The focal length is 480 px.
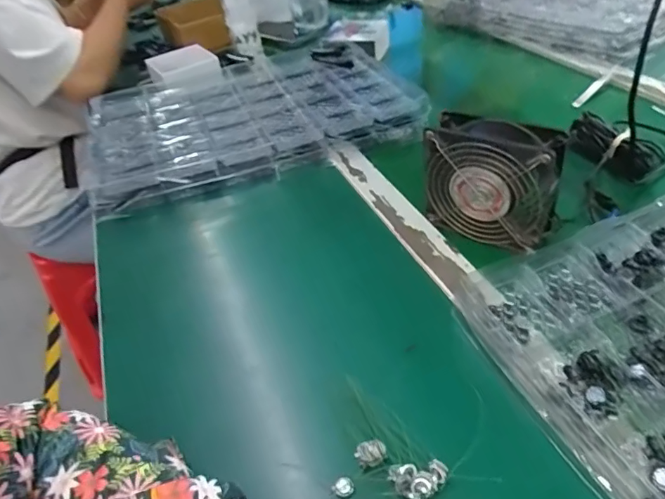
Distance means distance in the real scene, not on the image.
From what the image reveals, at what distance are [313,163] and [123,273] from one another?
0.295 meters

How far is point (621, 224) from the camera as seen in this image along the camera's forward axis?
1.459 ft

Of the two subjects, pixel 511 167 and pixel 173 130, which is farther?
pixel 173 130

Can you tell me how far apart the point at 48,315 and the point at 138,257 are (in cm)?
131.5

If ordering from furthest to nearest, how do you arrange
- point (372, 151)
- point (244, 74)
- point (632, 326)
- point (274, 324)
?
point (244, 74) → point (274, 324) → point (372, 151) → point (632, 326)

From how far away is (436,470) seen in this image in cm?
31.1

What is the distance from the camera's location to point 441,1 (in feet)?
3.433

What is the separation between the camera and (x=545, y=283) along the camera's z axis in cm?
40.9

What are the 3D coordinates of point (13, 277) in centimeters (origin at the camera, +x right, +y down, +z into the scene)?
(-113.4, 9.9, 171.3)

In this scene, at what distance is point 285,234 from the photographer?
2.138ft

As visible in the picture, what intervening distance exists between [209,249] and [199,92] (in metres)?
0.291

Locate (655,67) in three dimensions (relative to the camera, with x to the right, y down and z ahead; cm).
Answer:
(54.3, -30.7, 80.9)

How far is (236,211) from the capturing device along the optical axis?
614mm

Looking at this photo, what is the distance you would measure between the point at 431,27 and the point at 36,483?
109.4cm

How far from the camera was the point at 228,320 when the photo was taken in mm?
721

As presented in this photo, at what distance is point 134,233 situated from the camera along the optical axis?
2.001 feet

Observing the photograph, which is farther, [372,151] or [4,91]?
[4,91]

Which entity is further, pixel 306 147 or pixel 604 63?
pixel 604 63

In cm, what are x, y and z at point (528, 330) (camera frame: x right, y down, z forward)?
(15.0, 6.2, 36.7)

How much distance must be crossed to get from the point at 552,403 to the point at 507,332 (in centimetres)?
6.0

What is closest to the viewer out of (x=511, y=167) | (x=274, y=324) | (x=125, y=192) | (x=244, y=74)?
(x=511, y=167)

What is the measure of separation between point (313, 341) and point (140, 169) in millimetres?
349

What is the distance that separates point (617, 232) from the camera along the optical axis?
44.4 centimetres
